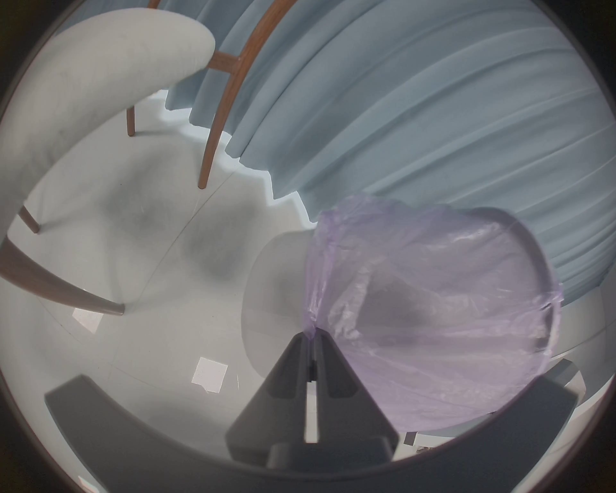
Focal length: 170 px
Prompt: Work out how far the point at (419, 116) is from the camera's viewpoint. (Unit: cm) Roughly is fine. Answer in JSON.
Response: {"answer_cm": 34}

Prompt: Of the point at (410, 112) and the point at (433, 198), which sits deeper in the scene? Answer in JSON.
Response: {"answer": "point at (433, 198)"}

Prompt: Check whether the distance from the camera to the point at (398, 161) is below 100 cm. Answer in JSON.
Response: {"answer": true}

Prompt: How far is the point at (400, 187) from me, looking through this camera (cm)? Roughly is fine. Answer in JSON.
Response: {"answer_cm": 55}

Prompt: depth of the point at (240, 119)
(Unit: cm) Roughly is fine. Answer in JSON.
Response: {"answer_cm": 49}

Prompt: What's the camera depth reading for the point at (455, 179) (cm)? Roughly is fine. Answer in JSON.
Response: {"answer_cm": 42}

